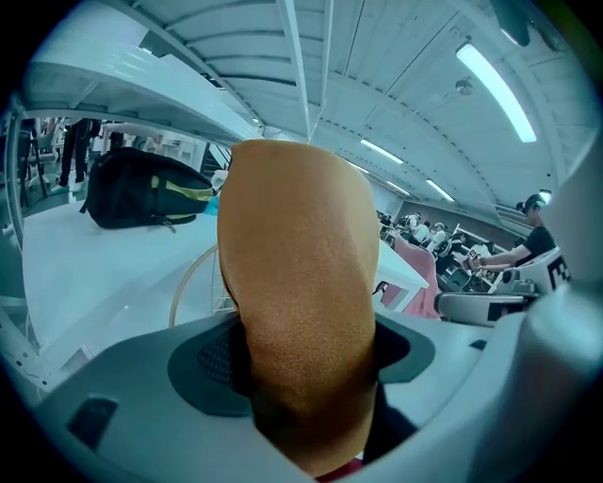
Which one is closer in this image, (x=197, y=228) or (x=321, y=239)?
(x=321, y=239)

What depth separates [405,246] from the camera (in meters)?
0.99

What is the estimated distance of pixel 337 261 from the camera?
71 millimetres

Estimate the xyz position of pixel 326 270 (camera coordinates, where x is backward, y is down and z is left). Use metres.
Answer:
(-0.069, 0.015, -0.011)

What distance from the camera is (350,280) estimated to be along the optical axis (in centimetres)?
6.8

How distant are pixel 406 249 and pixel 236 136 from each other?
1.24 metres

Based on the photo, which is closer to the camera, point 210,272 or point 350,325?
point 350,325

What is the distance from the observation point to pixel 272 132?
1.48 metres

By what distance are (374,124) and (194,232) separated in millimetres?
3882

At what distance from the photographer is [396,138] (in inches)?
101.04

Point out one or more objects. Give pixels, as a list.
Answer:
- black bag (142, 190)

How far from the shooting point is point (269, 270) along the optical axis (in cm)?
7.7

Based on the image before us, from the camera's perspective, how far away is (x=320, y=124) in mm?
3369

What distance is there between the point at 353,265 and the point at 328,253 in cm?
1.5

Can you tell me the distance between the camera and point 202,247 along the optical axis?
38.1cm

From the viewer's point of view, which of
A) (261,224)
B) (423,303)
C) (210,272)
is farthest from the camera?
(423,303)

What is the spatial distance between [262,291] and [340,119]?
14.331 feet

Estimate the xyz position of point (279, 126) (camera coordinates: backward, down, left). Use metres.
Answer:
(-1.355, -1.293, 0.272)
